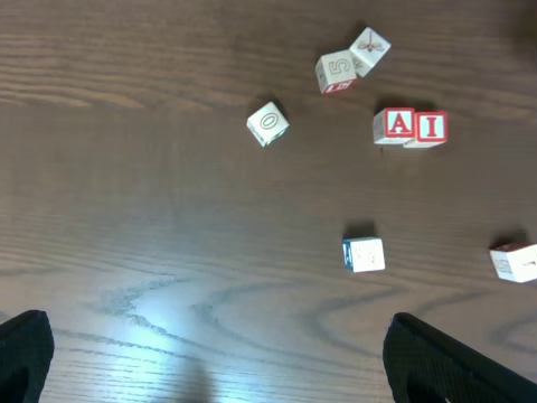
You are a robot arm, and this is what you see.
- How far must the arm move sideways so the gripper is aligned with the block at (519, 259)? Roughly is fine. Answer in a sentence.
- The off-center distance of the block at (519, 259) from the gripper centerline is 29 cm to the right.
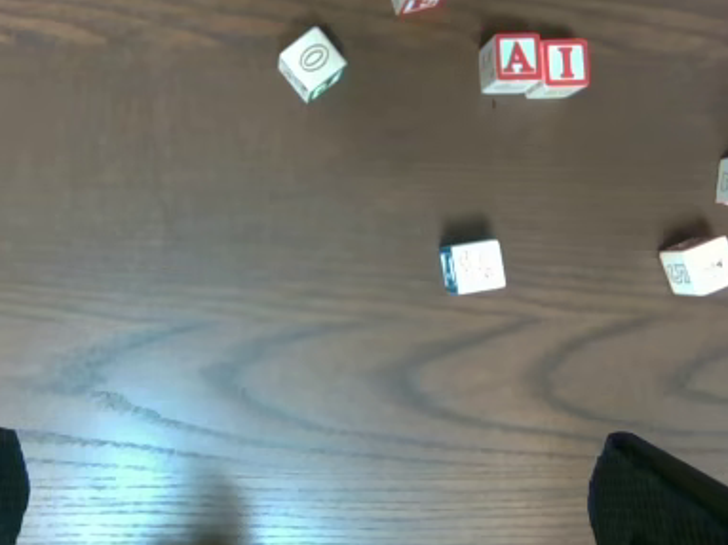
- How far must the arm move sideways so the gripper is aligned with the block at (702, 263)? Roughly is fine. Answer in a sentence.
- The off-center distance of the block at (702, 263) from the gripper centerline is 25 cm to the right.
